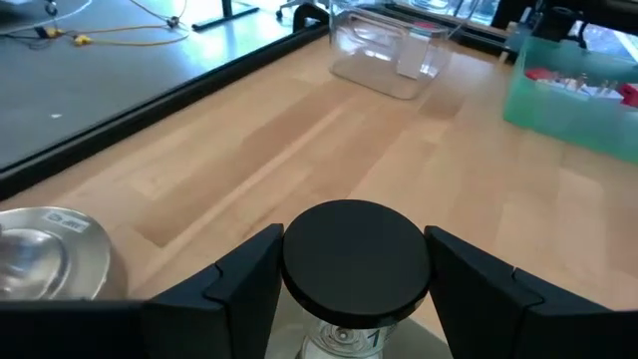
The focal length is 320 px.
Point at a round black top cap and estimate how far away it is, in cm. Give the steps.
Position in the image: (355, 268)
Opposite edges: (282, 264), (429, 264)
Apparent size = 429 − 282 = 147 px
Real size ≈ 4.2 cm
Distance = focal length × real size ÷ apparent size = 320 × 4.2 ÷ 147 = 9.1 cm
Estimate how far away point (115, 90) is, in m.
1.939
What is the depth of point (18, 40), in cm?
224.9
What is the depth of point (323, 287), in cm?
8.7
